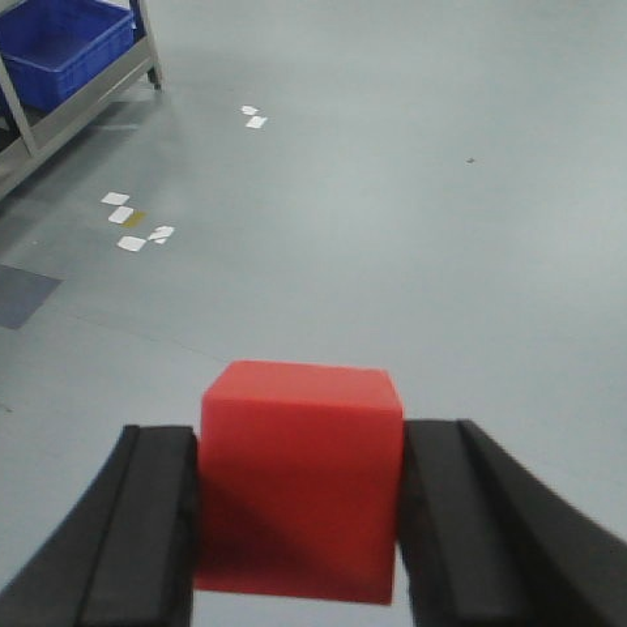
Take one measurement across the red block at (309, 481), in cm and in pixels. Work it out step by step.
True span ≈ 4.1 cm
Opposite edges: (199, 474), (397, 488)
Span in the image = √((397 - 199)² + (488 - 474)²) = 198 px
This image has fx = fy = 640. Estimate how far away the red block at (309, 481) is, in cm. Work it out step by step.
Distance from the camera = focal length × true span / span in the image = 640 × 4.1 / 198 = 13.3 cm
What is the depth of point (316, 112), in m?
1.991
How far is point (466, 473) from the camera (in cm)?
11.7
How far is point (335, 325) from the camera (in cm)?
137.1
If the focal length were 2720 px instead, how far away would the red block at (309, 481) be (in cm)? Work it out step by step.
Distance from the camera = focal length × true span / span in the image = 2720 × 4.1 / 198 = 56.3 cm
